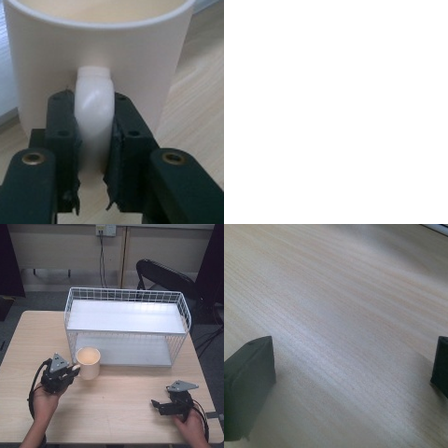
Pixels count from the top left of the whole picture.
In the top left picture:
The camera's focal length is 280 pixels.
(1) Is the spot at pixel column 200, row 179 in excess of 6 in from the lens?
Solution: no
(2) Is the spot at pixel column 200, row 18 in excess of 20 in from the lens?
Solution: no
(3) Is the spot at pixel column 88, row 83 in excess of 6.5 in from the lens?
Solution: no
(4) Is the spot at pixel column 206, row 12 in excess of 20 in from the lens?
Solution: no
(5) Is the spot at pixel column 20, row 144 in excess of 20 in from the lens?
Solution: no
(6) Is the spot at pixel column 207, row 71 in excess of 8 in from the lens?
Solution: yes
